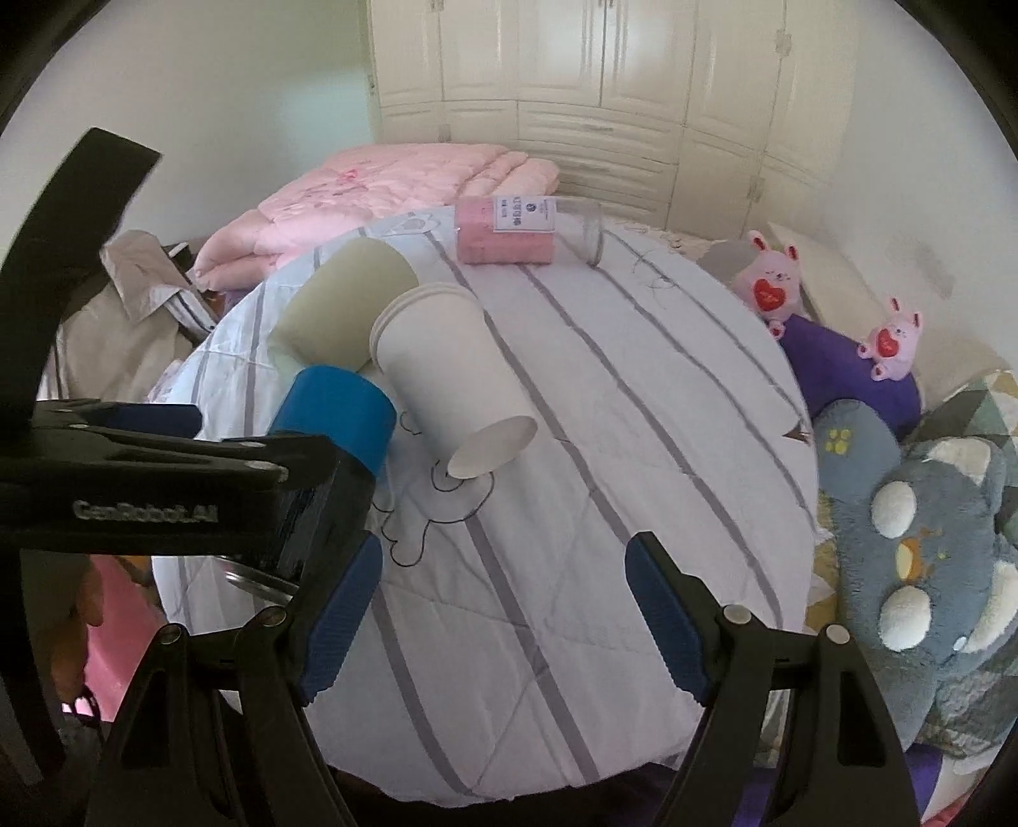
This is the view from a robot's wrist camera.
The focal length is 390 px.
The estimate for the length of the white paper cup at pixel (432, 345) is 10.7 cm.
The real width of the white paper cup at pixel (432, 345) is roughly 5.6 cm.
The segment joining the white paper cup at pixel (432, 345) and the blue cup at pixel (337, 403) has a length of 5.6 cm.
